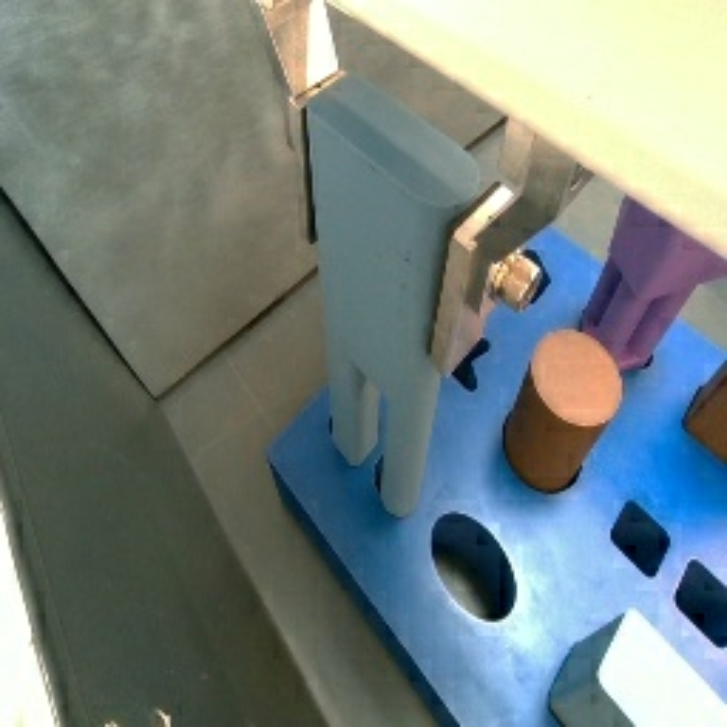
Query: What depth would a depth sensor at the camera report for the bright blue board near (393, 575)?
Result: 21.6 cm.
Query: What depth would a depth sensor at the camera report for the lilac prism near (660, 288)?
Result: 20.4 cm.
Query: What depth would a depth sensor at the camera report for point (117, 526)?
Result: 18.1 cm.
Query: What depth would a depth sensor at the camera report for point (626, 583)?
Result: 20.9 cm.
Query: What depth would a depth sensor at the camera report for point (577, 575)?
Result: 21.2 cm.
